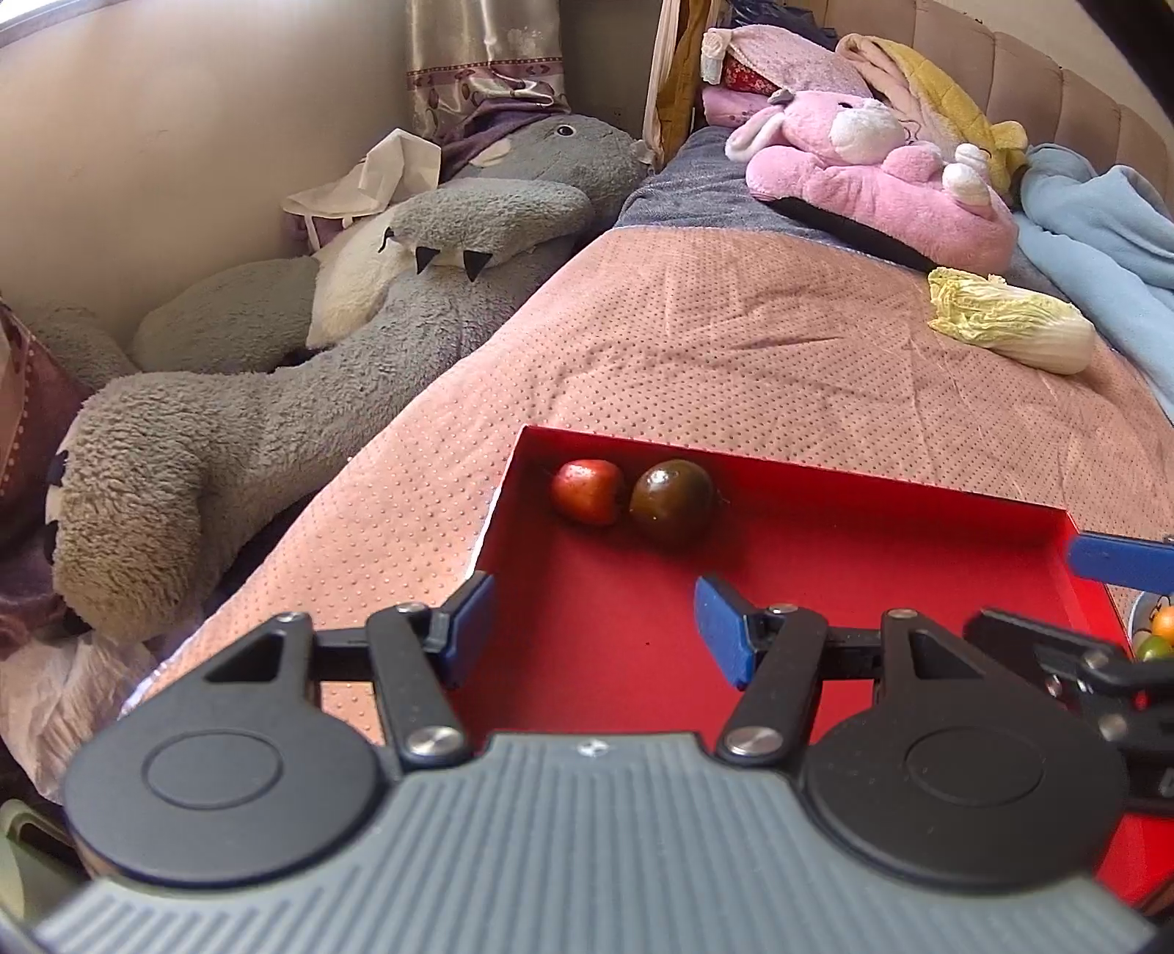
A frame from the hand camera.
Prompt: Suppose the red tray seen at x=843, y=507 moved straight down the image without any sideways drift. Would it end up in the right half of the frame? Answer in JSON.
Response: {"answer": "yes"}

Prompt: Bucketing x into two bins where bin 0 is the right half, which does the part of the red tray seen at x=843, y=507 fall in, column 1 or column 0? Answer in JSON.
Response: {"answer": "column 0"}

